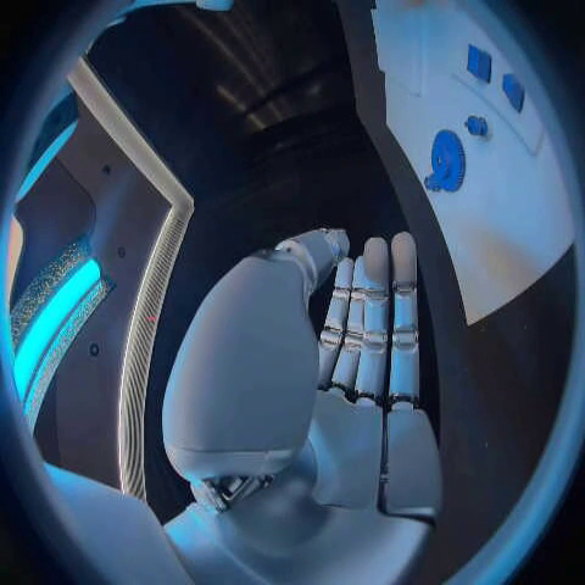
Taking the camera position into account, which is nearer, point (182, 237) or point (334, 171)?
point (334, 171)

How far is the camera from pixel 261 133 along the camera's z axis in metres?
1.11

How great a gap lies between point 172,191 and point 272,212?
1.39m

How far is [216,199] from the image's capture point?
4.479ft

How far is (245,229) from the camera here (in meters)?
1.04

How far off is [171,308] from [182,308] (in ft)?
0.69

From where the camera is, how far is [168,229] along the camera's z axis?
1373mm

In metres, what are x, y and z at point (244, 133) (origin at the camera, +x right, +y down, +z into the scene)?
(-0.429, -1.080, 1.119)

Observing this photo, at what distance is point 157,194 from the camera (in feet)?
4.21

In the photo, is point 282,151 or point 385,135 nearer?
point 385,135

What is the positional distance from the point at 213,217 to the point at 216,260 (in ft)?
1.34

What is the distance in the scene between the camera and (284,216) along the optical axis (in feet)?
3.02

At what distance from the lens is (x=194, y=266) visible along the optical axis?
120.6cm

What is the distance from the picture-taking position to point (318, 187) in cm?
87.8

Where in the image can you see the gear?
(447, 160)

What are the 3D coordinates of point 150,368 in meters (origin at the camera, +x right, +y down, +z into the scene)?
(-1.370, 0.576, 1.151)

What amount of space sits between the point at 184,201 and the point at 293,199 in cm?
141.3

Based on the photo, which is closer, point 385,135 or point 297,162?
point 385,135
